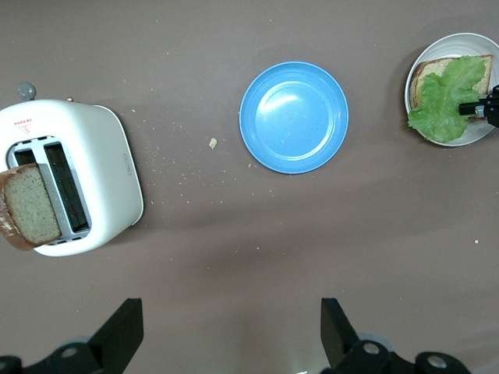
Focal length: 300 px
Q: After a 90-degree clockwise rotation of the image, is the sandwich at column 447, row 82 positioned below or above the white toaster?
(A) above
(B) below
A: (B) below
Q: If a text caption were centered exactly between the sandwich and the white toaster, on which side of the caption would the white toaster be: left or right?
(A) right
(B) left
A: (B) left
